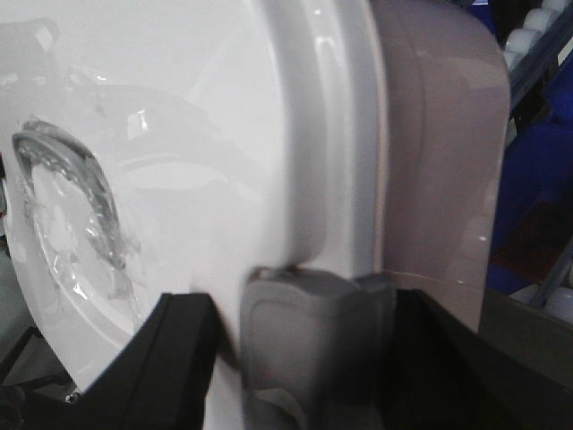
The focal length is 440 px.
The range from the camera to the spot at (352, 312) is 8.3 cm.
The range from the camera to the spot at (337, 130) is 8.4 cm.
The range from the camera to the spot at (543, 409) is 6.4 cm.
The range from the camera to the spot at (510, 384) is 7.1 cm.
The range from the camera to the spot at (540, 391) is 6.9 cm.
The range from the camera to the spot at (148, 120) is 11.6 cm.
